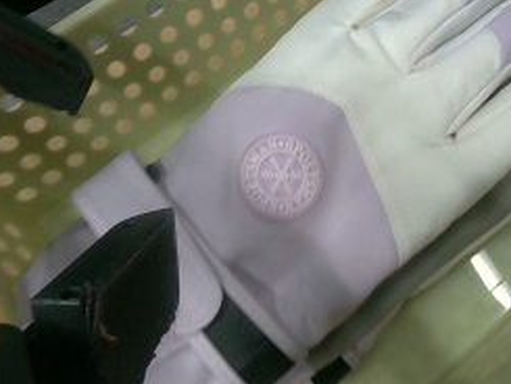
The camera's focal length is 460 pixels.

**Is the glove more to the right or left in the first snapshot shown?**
right

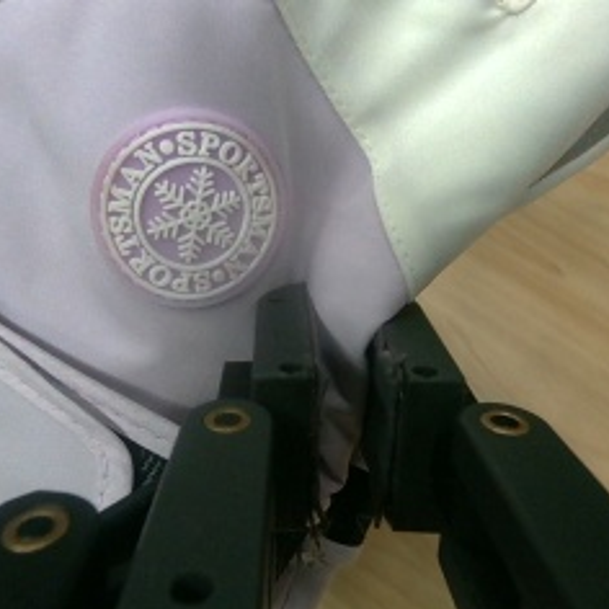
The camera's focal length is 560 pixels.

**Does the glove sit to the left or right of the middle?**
left

